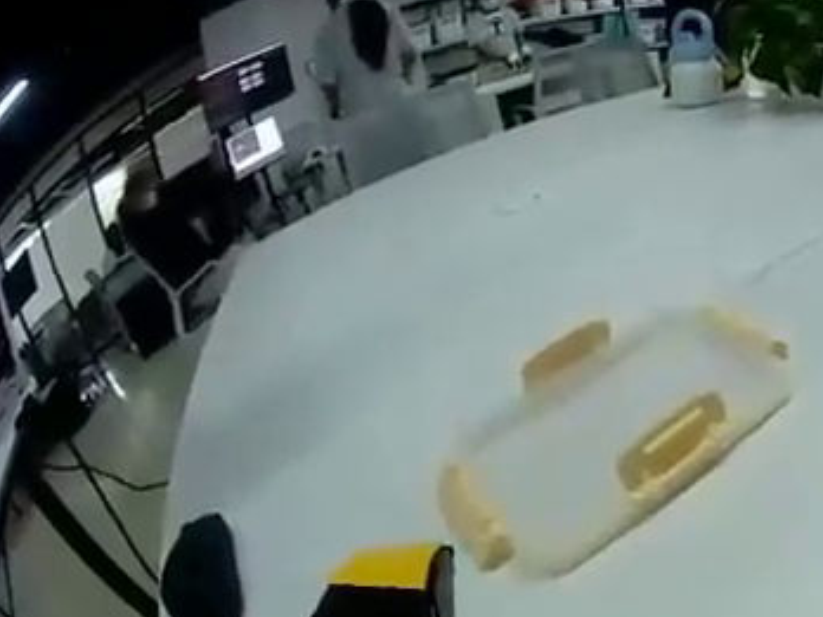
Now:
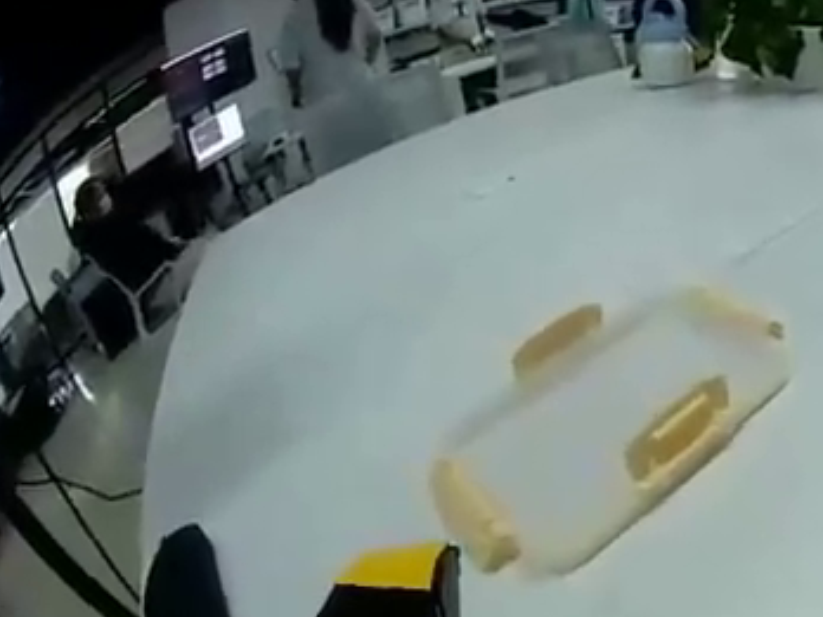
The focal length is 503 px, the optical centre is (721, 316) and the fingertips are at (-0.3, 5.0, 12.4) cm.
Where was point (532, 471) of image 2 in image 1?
[533, 478]
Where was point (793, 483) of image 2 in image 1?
[786, 498]
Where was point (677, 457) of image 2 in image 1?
[671, 470]
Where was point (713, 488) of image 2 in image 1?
[709, 500]
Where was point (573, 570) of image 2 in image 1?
[567, 573]
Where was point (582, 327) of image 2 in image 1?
[591, 342]
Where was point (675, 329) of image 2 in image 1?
[686, 345]
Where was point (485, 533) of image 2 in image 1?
[484, 533]
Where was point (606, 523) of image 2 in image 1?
[601, 529]
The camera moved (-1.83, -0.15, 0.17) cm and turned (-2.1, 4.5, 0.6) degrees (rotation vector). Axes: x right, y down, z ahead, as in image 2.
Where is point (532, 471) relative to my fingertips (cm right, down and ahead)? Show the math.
Match in image 1: (533, 478)
Lens distortion: large, but it has little effect on this depth
Corrected for the turn = (533, 478) rotated by (2.1, -4.5, -0.6) degrees = (491, 465)
Disparity in x = 491 - 532 = -41 px
Pixels from centre = 491 - 721 = -230 px
Depth = (focal length * move right - pixels from centre * move ahead) / disparity = (503 * (-1.83) - (-230) * 0.17) / (-41) = (-920.49 - (-39.1)) / (-41) = -881.39 / (-41) = 21.5 cm
Right of the camera ~ -8.8 cm
Down from the camera ~ 7.2 cm
From the fingertips = (right, down, depth) - fingertips = (-8.8, 7.2, 21.5) - (-0.3, 5.0, 12.4) = (-8.5, 2.2, 9.1) cm
Would the fingertips close on that exact spot? no
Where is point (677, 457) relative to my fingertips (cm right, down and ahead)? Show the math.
Match in image 1: (671, 470)
Lens distortion: small
Corrected for the turn = (671, 470) rotated by (2.1, -4.5, -0.6) degrees = (633, 452)
Disparity in x = 633 - 677 = -44 px
Pixels from centre = 633 - 721 = -88 px
Depth = (focal length * move right - pixels from centre * move ahead) / disparity = (503 * (-1.83) - (-88) * 0.17) / (-44) = (-920.49 - (-14.96)) / (-44) = -905.53 / (-44) = 20.6 cm
Right of the camera ~ -1.9 cm
Down from the camera ~ 6.0 cm
From the fingertips = (right, down, depth) - fingertips = (-1.9, 6.0, 20.6) - (-0.3, 5.0, 12.4) = (-1.6, 1.0, 8.2) cm
Would the fingertips close on that exact spot? no
